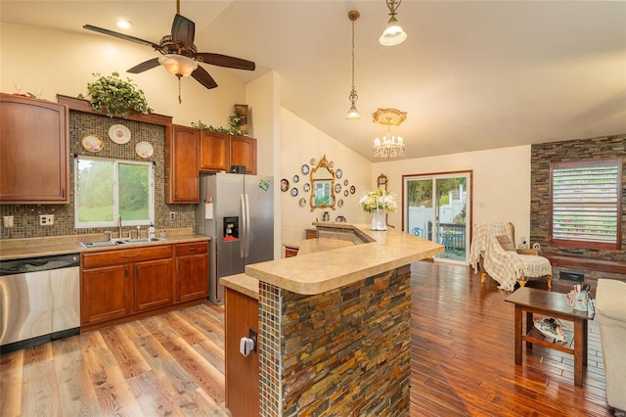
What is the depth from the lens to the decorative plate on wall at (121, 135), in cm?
374.2
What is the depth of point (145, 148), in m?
3.971
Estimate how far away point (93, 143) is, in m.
3.523
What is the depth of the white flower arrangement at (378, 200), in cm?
287.7
